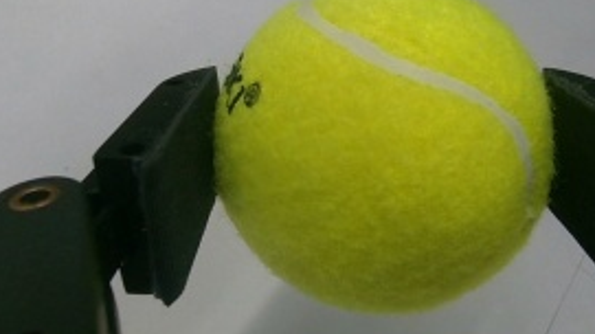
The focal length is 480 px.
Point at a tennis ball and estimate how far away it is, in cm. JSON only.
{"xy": [380, 143], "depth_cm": 8.0}
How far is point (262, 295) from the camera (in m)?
0.18
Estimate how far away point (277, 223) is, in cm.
9.0
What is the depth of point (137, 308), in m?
0.17
